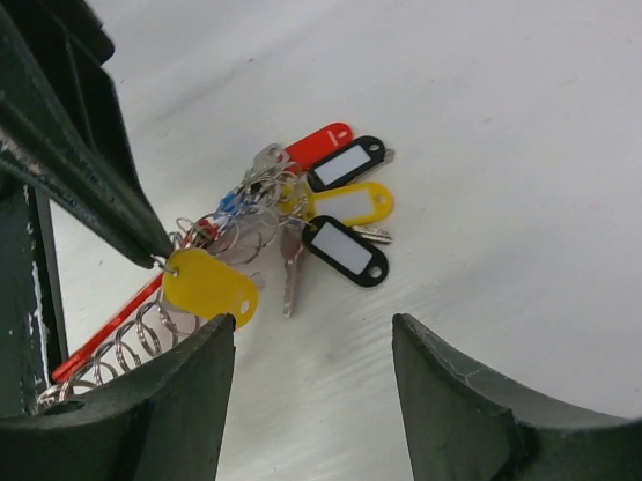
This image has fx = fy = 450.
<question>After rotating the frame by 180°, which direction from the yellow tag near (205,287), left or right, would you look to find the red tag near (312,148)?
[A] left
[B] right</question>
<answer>A</answer>
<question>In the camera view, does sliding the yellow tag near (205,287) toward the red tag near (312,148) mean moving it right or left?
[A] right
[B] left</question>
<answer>A</answer>
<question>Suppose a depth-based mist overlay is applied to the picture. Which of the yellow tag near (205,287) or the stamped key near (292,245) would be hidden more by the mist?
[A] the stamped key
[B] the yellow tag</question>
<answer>A</answer>
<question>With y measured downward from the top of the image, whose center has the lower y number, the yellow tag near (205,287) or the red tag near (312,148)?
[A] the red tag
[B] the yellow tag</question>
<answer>A</answer>
